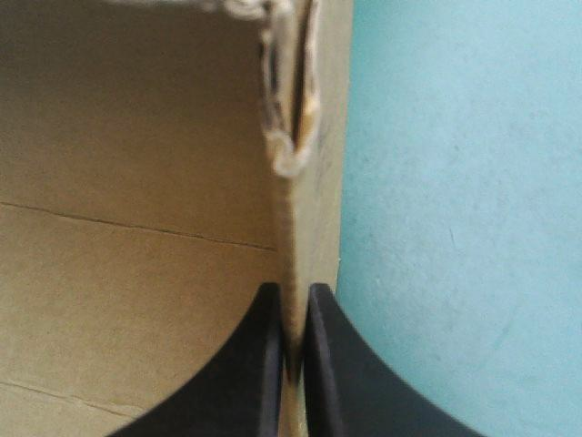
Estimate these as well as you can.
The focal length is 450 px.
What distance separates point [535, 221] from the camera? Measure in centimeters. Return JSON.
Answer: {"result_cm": 24.8}
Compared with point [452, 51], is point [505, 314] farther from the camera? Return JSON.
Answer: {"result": false}
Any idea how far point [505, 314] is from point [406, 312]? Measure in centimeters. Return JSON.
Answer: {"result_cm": 4.9}
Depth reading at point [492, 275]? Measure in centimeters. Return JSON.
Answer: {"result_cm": 24.3}
